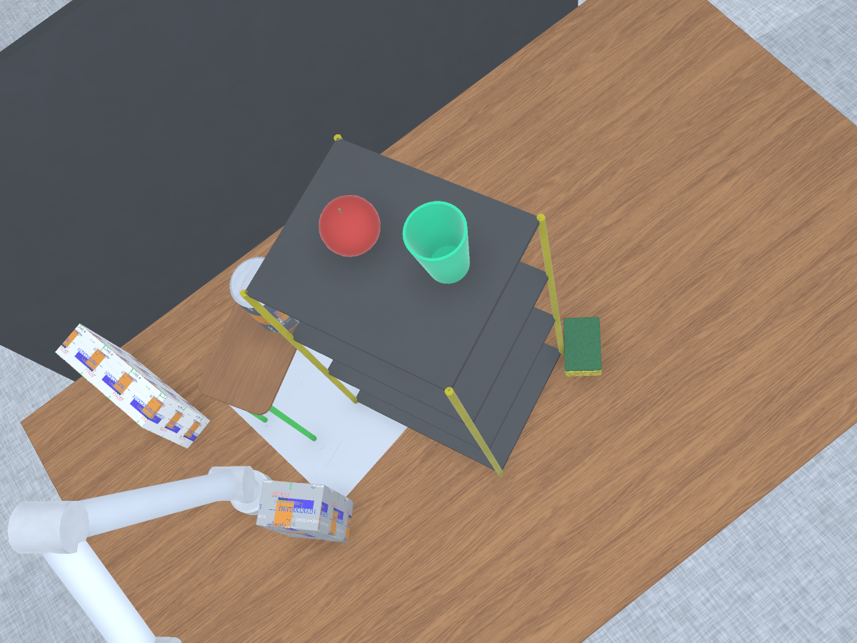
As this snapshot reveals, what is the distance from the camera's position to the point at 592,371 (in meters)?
1.40

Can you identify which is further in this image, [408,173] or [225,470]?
[225,470]

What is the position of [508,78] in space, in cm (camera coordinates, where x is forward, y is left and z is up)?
(163.8, -14.6, 44.7)

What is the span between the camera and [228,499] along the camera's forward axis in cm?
135.0

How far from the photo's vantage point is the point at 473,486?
4.589ft

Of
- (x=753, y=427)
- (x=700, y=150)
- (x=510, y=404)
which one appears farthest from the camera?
(x=700, y=150)

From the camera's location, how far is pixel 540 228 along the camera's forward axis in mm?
1004

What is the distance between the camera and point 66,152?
4.963 ft

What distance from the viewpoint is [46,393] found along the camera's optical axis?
268.1 cm

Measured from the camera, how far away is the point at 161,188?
1719mm

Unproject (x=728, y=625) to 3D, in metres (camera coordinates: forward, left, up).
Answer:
(2.123, -0.713, -0.724)

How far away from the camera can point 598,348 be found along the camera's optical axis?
139.9cm

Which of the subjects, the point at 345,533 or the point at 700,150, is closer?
the point at 345,533

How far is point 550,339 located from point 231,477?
21.60 inches

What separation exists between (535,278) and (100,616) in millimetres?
635

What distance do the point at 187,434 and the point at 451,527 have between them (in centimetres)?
46.7

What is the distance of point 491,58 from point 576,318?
0.88 m
